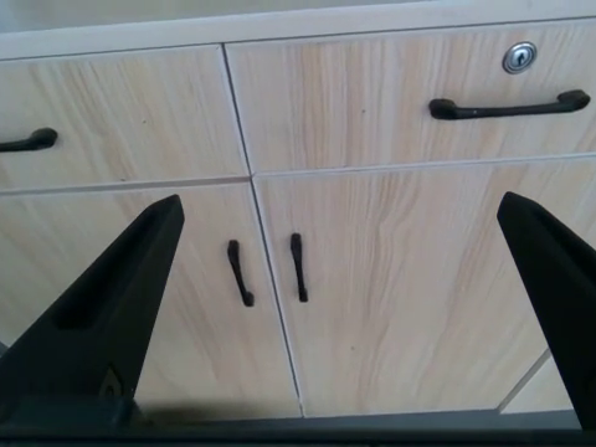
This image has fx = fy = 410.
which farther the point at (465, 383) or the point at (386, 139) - the point at (465, 383)
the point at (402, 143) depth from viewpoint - 16 inches
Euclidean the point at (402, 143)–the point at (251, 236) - 8 inches
